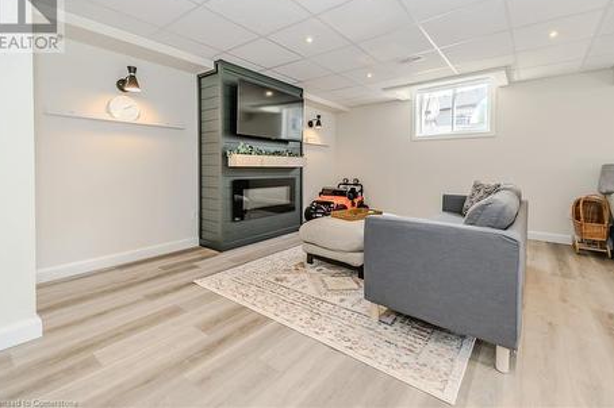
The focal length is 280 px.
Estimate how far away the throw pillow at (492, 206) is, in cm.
168.8
